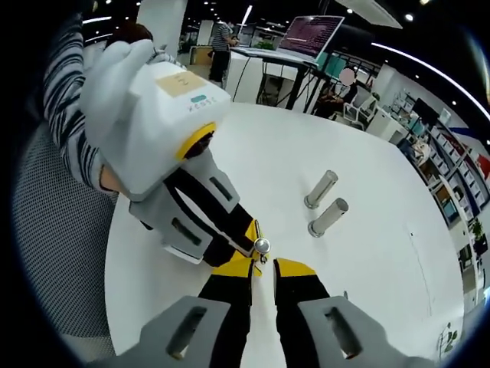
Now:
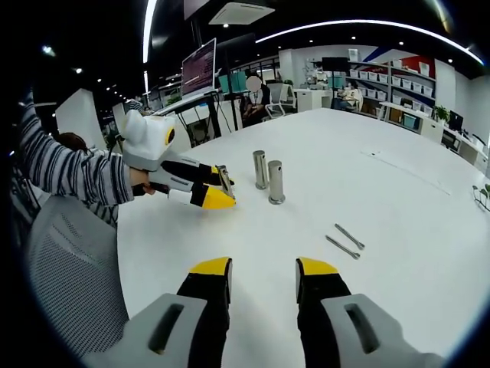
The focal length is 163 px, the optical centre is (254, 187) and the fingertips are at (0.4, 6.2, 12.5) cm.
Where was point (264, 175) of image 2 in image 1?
[321, 197]
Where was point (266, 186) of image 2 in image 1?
[313, 207]
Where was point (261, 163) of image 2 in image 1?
[327, 186]
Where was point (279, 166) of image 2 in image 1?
[343, 211]
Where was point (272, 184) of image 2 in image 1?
[324, 216]
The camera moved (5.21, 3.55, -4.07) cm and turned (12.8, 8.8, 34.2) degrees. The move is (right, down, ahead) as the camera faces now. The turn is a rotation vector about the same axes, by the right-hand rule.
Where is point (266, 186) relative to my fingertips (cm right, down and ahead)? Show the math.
Same point in image 1: (313, 207)
Lens distortion: too large to triangulate
Estimated depth ~ 28.2 cm
Right of the camera = (x - centre x) * depth / focal length = (266 - 254) * 28.2 / 163 = 2.1 cm
Down from the camera = (y - centre y) * depth / focal length = (186 - 187) * 28.2 / 163 = -0.2 cm
From the fingertips = (right, down, depth) - fingertips = (2.1, -0.2, 28.2) - (0.4, 6.2, 12.5) = (1.7, -6.4, 15.7) cm
Would the fingertips close on that exact spot? no
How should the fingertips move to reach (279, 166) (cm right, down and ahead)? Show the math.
Same point in image 1: (343, 211)
Lens distortion: too large to triangulate
Estimated depth ~ 21.5 cm
Right of the camera = (x - centre x) * depth / focal length = (279 - 254) * 21.5 / 163 = 3.3 cm
Down from the camera = (y - centre y) * depth / focal length = (166 - 187) * 21.5 / 163 = -2.8 cm
From the fingertips = (right, down, depth) - fingertips = (3.3, -2.8, 21.5) - (0.4, 6.2, 12.5) = (2.9, -9.0, 9.0) cm
Would the fingertips close on that exact spot? no
